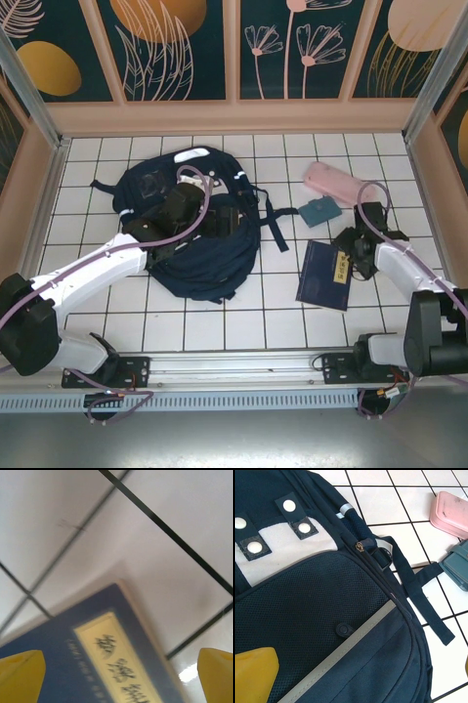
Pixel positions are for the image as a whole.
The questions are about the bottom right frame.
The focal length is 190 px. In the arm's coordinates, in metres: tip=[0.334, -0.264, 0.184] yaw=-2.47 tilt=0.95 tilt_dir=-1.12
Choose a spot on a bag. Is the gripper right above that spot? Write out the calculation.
Bag: at (312, 615)
Going straight down, the gripper lands at: (341, 668)
Gap right in the picture ~ -0.031 m
Gap up in the picture ~ 0.048 m
Picture right, in the arm's axes = (cos(yaw), sin(yaw)) = (cos(-2.47), sin(-2.47)) = (-0.783, -0.622)
Picture up, in the arm's axes = (-sin(yaw), cos(yaw)) = (0.622, -0.783)
Move = gap right * picture right + gap up * picture up = -0.031 * (-0.783, -0.622) + 0.048 * (0.622, -0.783) = (0.054, -0.018) m
Target = tip + move = (0.334, -0.264) + (0.054, -0.018) = (0.388, -0.282) m
Length of the move = sqrt(0.054**2 + (-0.018)**2) = 0.057 m
Lined up (within 0.02 m)? 0.057 >= 0.02, so no
